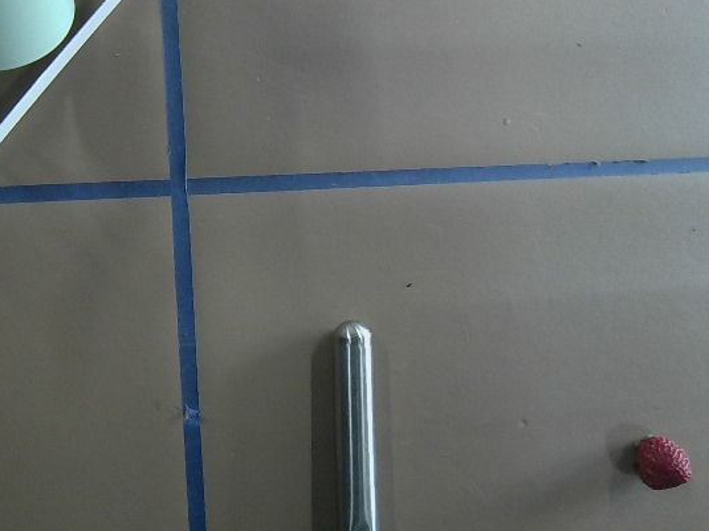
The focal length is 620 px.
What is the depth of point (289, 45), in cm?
37.2
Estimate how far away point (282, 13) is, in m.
0.372
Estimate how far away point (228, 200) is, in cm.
36.6
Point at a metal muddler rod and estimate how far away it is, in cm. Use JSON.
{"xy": [355, 400], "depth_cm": 36.0}
